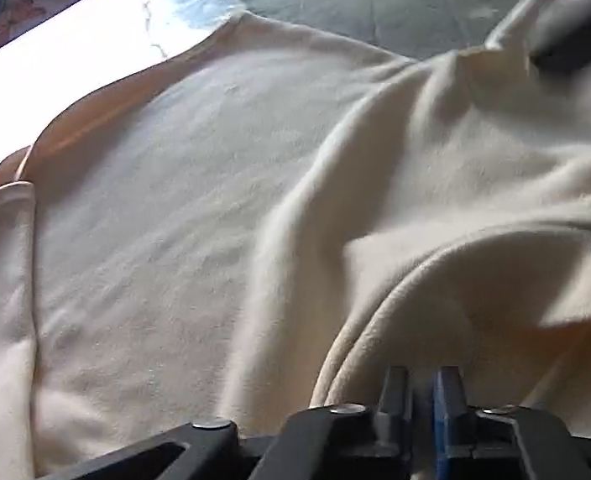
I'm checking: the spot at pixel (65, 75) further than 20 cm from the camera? Yes
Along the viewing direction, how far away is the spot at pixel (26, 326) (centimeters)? The spot at pixel (26, 326) sits about 23.9 cm away.
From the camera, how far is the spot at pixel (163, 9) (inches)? Looks like 20.7 in.
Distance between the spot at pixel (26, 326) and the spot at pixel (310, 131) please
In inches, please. It comes to 6.1 in.
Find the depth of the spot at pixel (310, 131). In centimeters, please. 29.3 cm, roughly.
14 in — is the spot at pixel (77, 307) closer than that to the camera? Yes
